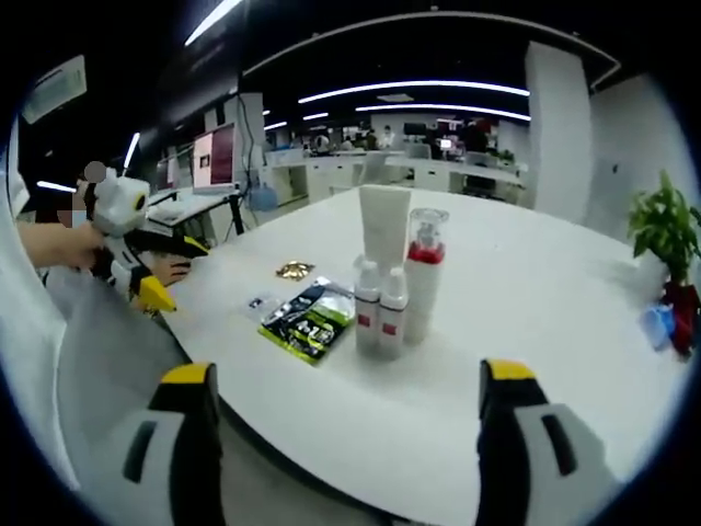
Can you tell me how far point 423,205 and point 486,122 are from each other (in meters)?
5.537

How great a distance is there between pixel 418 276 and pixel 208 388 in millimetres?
214

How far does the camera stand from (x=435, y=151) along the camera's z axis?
371.9cm

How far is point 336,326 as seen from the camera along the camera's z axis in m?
0.313

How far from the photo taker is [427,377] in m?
0.228

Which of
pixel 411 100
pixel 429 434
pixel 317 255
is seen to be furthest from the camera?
pixel 411 100

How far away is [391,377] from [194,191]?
0.986 metres

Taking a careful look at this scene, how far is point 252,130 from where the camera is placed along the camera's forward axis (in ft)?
13.340

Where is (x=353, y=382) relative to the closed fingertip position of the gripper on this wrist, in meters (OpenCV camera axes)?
(-0.006, 0.080, 0.105)

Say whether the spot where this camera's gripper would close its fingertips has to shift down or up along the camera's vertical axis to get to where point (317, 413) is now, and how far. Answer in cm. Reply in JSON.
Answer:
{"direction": "down", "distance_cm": 10.1}

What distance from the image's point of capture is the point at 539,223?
2.162ft

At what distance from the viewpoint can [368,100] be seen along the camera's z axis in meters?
4.798

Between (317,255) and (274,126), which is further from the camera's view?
(274,126)

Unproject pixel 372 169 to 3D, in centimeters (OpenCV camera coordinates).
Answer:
(22.9, -86.6, 200.8)

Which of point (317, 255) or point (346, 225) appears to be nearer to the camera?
point (317, 255)

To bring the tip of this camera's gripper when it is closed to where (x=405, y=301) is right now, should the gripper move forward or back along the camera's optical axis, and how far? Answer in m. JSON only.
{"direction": "forward", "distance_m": 0.091}

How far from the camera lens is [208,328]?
0.313 m

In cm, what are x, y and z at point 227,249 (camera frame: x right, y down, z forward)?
(-34.2, -3.7, 58.7)

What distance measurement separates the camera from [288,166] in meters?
3.274

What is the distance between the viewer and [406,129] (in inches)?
178.66

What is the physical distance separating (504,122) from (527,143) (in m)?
0.757

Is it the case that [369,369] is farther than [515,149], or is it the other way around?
[515,149]

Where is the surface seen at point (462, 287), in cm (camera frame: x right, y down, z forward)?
(20.3, 4.5, 37.1)

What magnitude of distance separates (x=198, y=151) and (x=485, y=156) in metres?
3.664

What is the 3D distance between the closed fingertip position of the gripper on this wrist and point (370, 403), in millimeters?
123

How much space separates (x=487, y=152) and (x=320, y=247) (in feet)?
13.066

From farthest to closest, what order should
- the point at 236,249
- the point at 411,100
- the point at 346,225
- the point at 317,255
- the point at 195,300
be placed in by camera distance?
the point at 411,100 → the point at 346,225 → the point at 236,249 → the point at 317,255 → the point at 195,300
